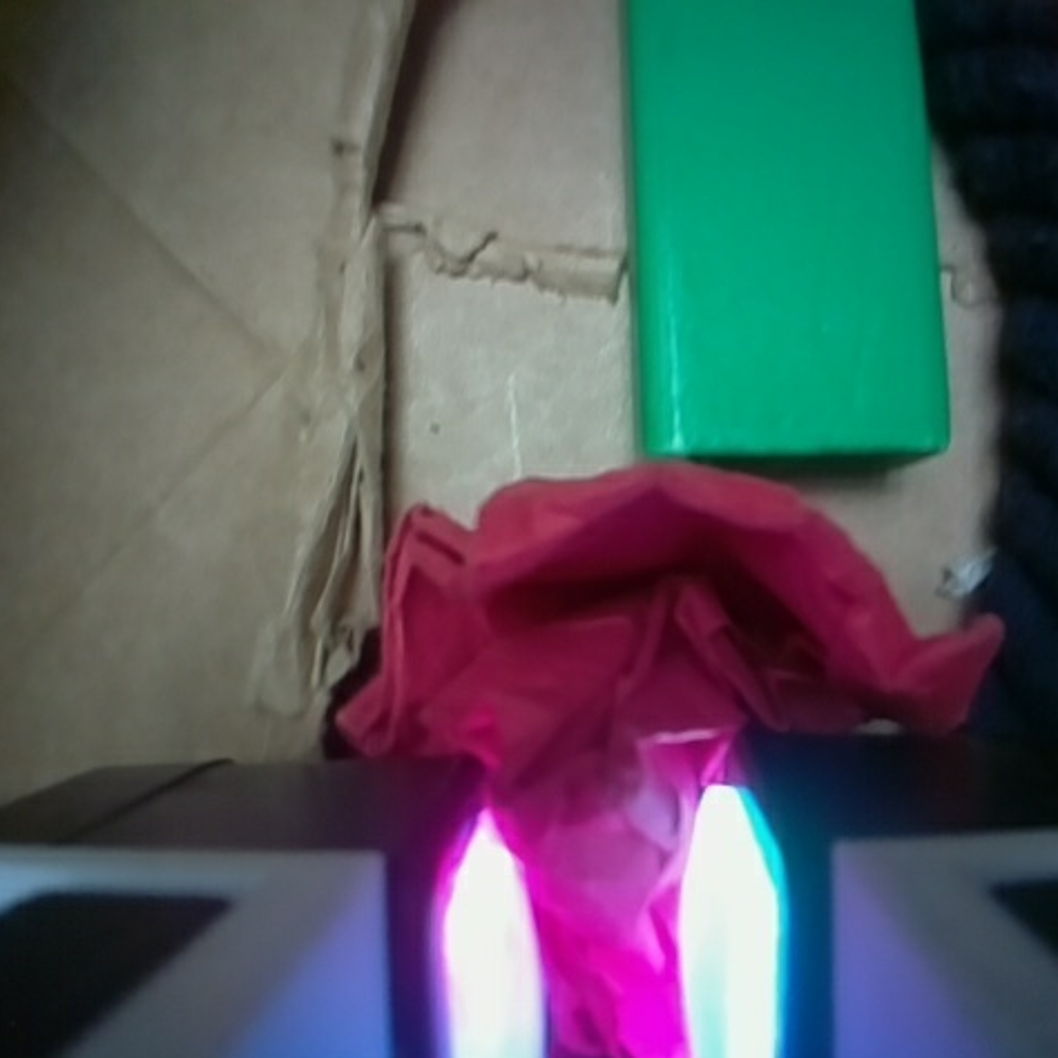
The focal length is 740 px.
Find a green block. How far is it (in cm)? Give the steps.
Pixel: (782, 199)
Edges: (633, 233), (934, 225)
Apparent span = √((934 − 633)² + (233 − 225)²) = 301 px
True span ≈ 3.0 cm
Depth = focal length × true span / apparent span = 740 × 3.0 / 301 = 7.4 cm
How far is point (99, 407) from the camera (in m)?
0.084
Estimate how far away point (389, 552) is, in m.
0.080
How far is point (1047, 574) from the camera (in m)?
0.071
